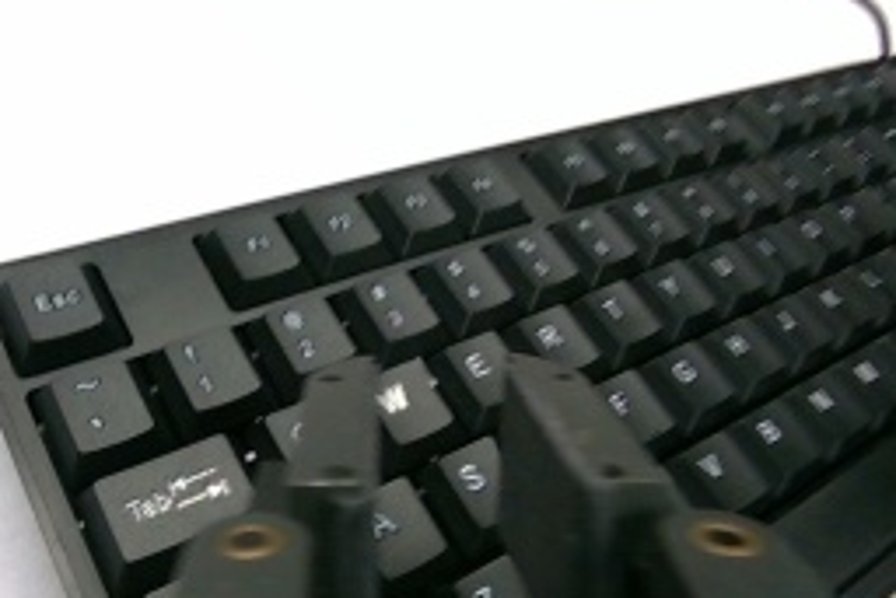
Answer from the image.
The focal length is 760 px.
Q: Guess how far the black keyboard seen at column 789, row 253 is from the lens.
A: Approximately 7.4in
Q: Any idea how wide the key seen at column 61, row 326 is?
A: Approximately 0.6in
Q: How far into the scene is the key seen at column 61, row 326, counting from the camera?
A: Approximately 5.0in
